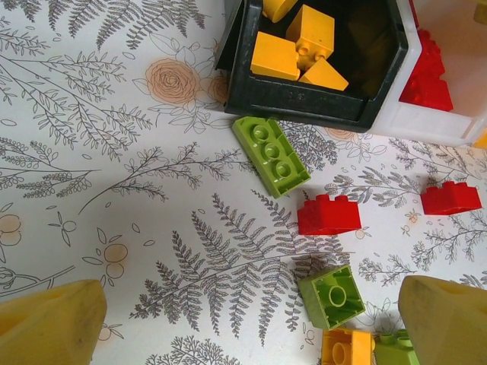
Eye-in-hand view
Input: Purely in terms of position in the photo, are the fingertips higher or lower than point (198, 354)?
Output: higher
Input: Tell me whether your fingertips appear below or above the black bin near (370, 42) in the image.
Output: below
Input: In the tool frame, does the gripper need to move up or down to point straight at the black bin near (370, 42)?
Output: up
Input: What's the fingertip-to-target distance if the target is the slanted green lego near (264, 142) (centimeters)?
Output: 15 cm
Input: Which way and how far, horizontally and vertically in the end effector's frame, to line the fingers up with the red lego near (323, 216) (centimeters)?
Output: right: 5 cm, down: 3 cm
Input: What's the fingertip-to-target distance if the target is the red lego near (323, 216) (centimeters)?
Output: 11 cm
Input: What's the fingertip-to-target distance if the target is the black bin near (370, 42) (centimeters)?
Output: 22 cm
